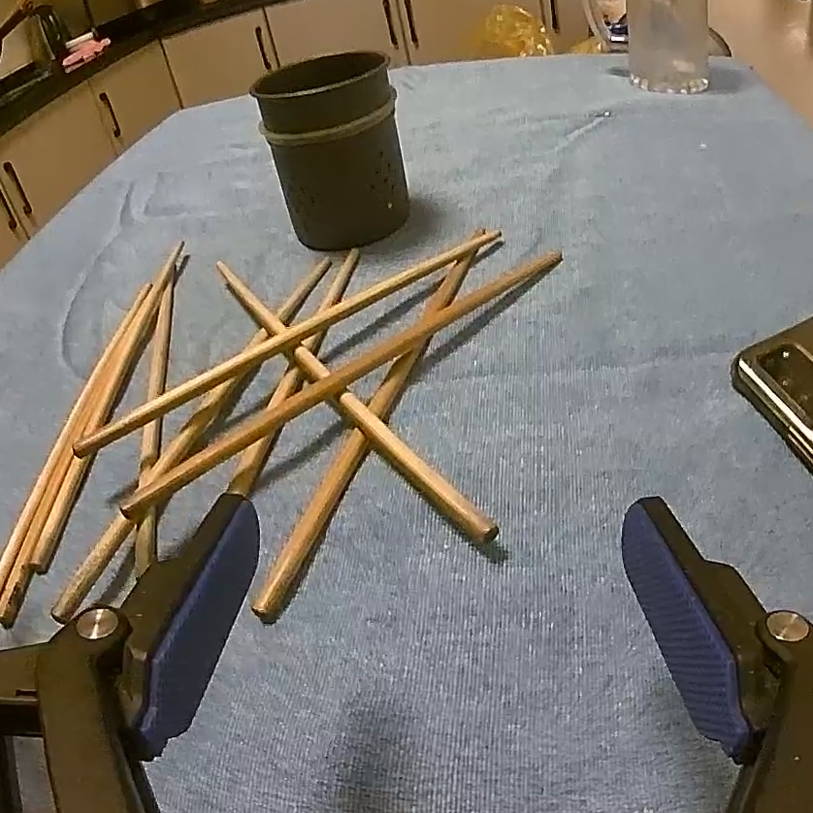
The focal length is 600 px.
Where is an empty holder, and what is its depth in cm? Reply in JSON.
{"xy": [335, 150], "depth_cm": 30.4}
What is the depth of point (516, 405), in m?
0.234
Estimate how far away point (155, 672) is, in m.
0.063
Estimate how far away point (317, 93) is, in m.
0.280
